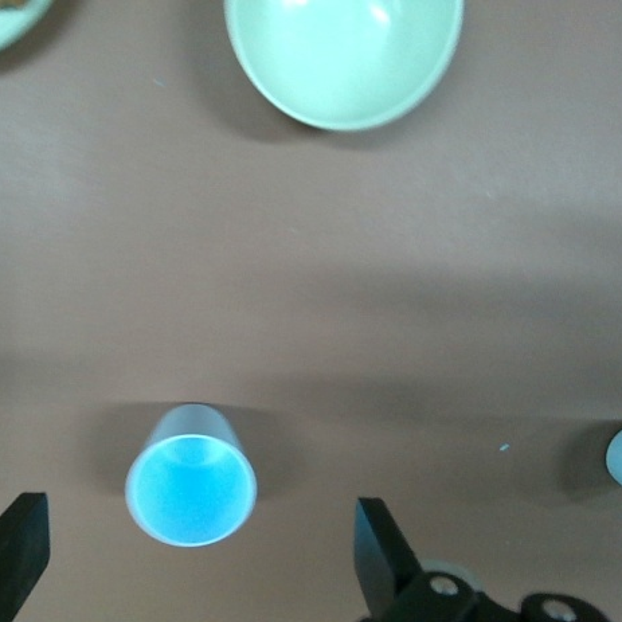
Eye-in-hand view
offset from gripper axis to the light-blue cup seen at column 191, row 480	left by 22 mm and down by 67 mm
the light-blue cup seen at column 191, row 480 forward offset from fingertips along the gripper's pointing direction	208 mm
